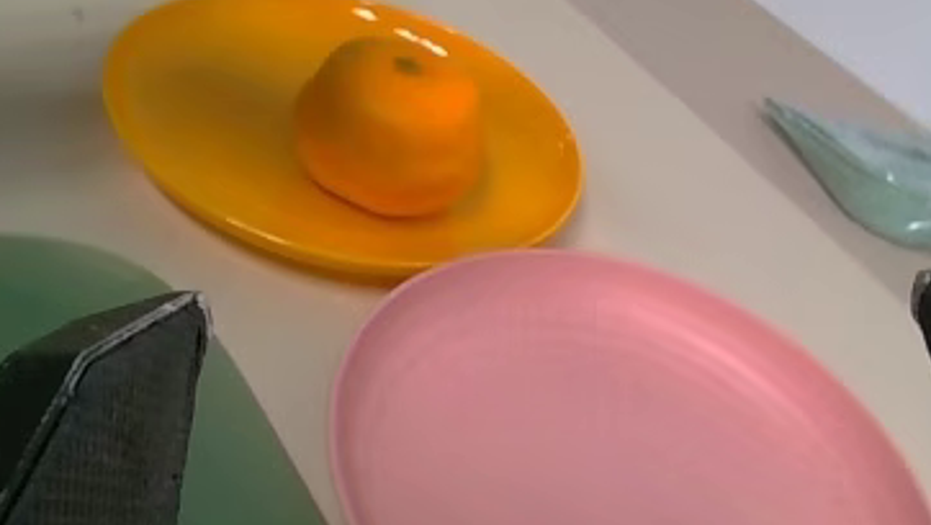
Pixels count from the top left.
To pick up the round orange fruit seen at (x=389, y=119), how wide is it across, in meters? 0.074 m.
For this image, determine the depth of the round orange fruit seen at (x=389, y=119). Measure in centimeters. 37.4 cm.
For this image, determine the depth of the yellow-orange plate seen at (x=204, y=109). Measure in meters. 0.414 m.
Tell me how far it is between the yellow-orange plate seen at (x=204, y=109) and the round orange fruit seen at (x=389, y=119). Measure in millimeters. 88 mm.
